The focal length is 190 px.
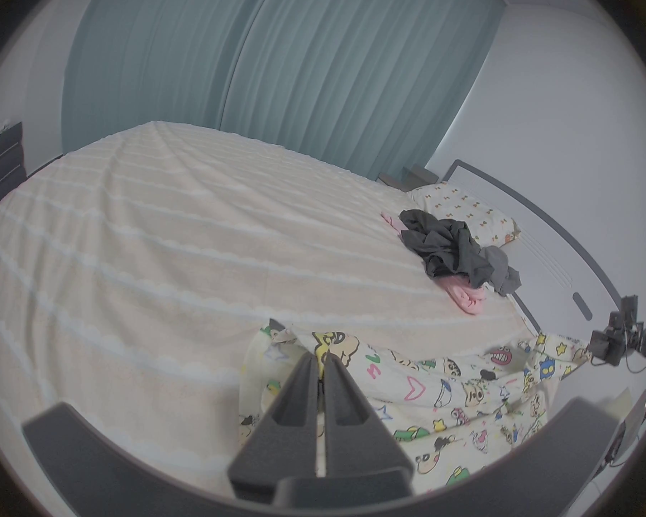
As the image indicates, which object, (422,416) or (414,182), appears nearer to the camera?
(422,416)

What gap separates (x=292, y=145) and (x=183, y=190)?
110.1 cm

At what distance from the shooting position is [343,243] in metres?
0.394

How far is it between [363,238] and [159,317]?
418 millimetres

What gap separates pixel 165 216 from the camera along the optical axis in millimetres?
242

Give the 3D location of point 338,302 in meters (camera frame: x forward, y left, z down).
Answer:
(0.264, -0.023, 0.064)

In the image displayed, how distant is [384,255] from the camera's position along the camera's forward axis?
16.79 inches

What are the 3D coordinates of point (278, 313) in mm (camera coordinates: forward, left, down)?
(214, 53, 65)

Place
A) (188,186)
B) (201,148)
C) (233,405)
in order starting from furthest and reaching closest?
1. (201,148)
2. (188,186)
3. (233,405)

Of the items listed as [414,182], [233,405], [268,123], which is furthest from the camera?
[414,182]

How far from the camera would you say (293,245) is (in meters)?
0.321

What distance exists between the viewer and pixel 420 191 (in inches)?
43.47

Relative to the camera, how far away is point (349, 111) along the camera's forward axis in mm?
1082

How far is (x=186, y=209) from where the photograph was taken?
276 millimetres

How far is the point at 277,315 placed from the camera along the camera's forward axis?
8.31 inches

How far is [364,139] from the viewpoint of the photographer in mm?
1245

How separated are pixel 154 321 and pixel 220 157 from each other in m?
0.565

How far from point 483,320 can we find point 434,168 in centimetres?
146.8

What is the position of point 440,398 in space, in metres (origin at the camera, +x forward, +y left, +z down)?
(0.144, -0.122, 0.144)

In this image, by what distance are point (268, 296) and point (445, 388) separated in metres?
0.231

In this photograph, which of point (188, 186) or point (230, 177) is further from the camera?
point (230, 177)

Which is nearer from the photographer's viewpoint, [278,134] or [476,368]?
[476,368]

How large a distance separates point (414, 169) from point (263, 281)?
177.4cm
